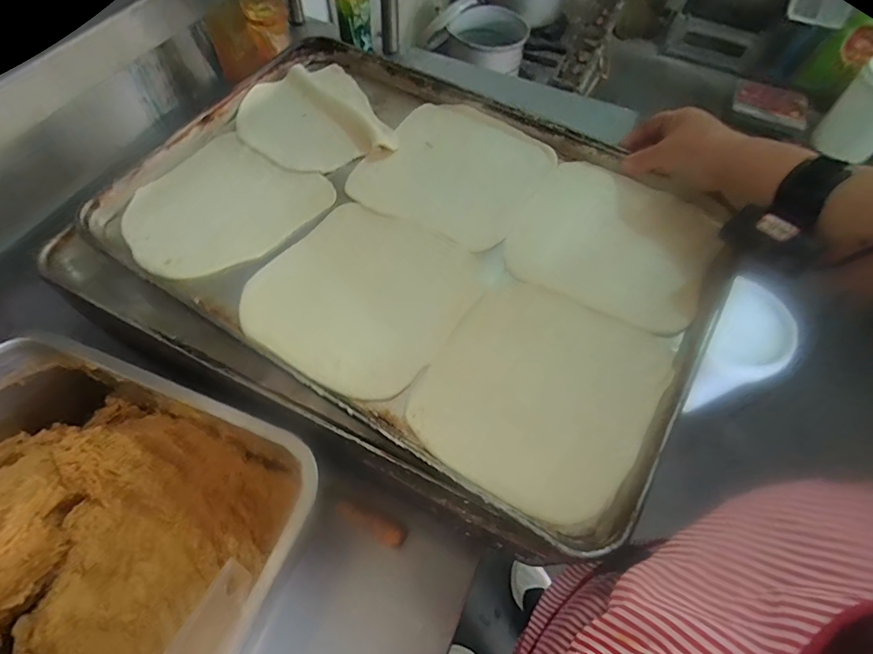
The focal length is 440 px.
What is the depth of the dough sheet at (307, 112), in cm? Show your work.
Endpoints: (237, 131), (393, 131)
Real span ≈ 19.2 cm
Span in pixels = 393 − 237 = 156 px
Distance from the camera = focal length × real span ÷ span in pixels = 440 × 19.2 ÷ 156 = 54.2 cm
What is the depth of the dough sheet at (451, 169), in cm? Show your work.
Endpoints: (358, 163), (506, 236)
Real span ≈ 19.1 cm
Span in pixels = √((506 − 358)² + (236 − 163)²) = 165 px
Distance from the camera = focal length × real span ÷ span in pixels = 440 × 19.1 ÷ 165 = 50.9 cm
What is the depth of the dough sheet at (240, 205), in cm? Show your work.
Endpoints: (160, 277), (318, 173)
Real span ≈ 20.6 cm
Span in pixels = √((318 − 160)² + (277 − 173)²) = 189 px
Distance from the camera = focal length × real span ÷ span in pixels = 440 × 20.6 ÷ 189 = 48.0 cm
